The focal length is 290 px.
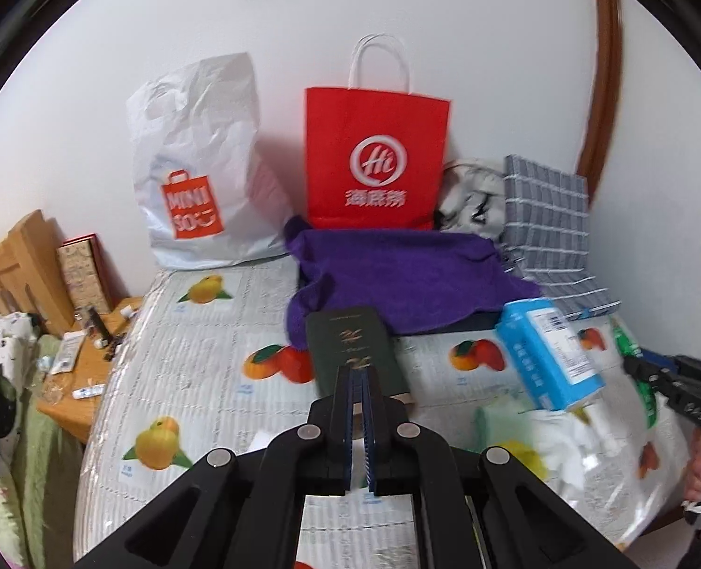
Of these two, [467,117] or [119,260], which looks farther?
[119,260]

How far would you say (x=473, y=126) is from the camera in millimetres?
505

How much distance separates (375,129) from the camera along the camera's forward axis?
0.393m

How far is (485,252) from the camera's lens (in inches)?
18.16

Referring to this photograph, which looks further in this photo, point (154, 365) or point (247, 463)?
point (154, 365)

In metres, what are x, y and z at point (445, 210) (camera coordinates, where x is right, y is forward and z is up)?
(0.179, 0.512, 0.141)

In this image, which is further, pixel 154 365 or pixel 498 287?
pixel 498 287

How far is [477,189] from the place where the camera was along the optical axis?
19.01 inches

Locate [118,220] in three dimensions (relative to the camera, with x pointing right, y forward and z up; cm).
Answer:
(-54.4, 50.5, 16.1)

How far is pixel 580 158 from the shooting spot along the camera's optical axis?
1.784 ft

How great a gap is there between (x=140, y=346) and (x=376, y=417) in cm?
37.0

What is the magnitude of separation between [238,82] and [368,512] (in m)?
0.475

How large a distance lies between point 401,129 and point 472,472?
1.461ft

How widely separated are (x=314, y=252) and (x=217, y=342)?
21.0cm

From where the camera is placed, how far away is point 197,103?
259 mm

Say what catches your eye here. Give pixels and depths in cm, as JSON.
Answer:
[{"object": "dark box", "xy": [353, 351], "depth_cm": 25.8}]

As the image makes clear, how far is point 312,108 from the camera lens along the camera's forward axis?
0.364m

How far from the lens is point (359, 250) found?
48.1 cm
